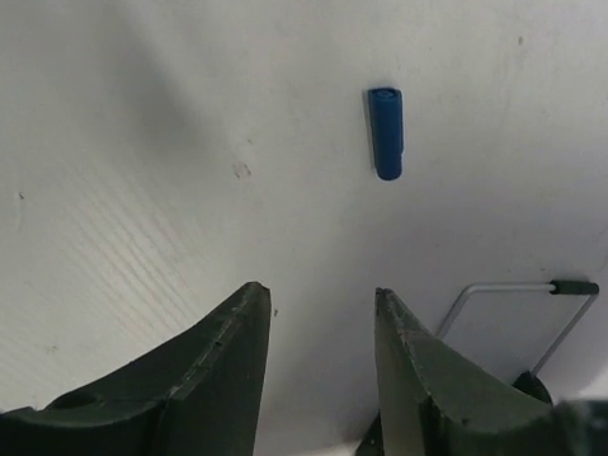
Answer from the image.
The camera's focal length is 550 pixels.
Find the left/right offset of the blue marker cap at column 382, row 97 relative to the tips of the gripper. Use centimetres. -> 2.2 right
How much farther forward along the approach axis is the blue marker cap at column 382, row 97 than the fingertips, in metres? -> 0.093
